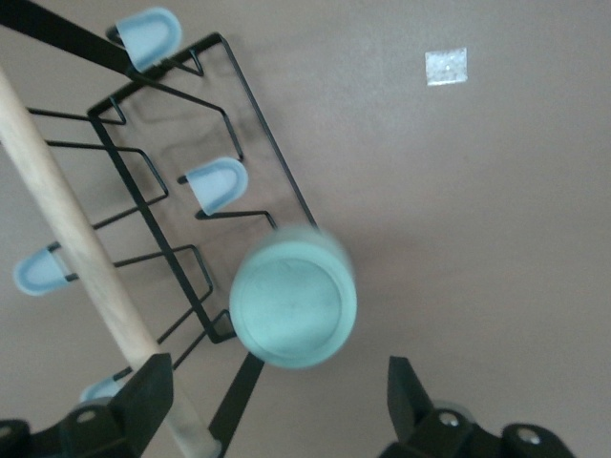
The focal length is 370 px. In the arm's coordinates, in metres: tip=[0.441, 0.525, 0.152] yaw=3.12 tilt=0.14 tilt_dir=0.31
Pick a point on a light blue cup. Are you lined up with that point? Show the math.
Light blue cup: pixel (293, 291)
Spot straight below the gripper: (297, 328)
Error right in the image ≈ -0.002 m
Error up in the image ≈ 0.021 m
Image right, in the arm's axes = (cos(yaw), sin(yaw)) = (cos(3.12), sin(3.12)) = (-1.000, 0.022)
Image up, in the arm's axes = (-sin(yaw), cos(yaw)) = (-0.022, -1.000)
Move = error right · image right + error up · image up = -0.002 · (-1.000, 0.022) + 0.021 · (-0.022, -1.000) = (0.002, -0.021) m
Goal = tip + move = (0.441, 0.525) + (0.002, -0.021) = (0.443, 0.504) m
Length of the move = √(0.002² + (-0.021)²) = 0.021 m
Lined up (within 0.02 m)? 0.021 ≥ 0.02, so no
